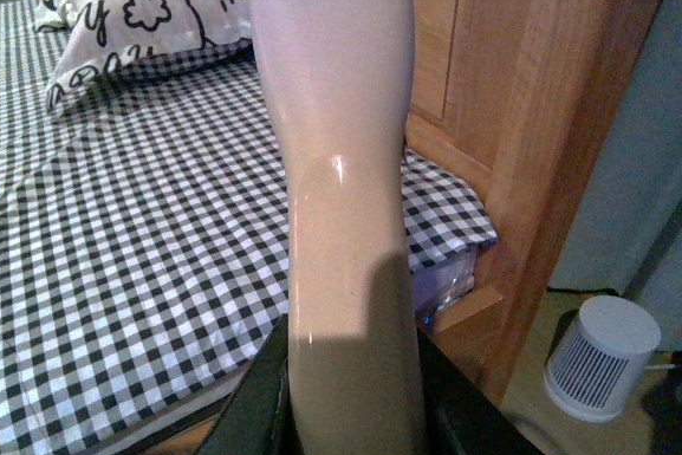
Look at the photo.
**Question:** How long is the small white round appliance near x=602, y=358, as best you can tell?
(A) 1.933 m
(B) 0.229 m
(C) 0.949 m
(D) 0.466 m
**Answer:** B

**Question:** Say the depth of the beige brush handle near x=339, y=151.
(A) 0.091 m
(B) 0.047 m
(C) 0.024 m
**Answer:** A

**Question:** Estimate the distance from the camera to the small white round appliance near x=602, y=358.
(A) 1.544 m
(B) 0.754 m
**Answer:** B

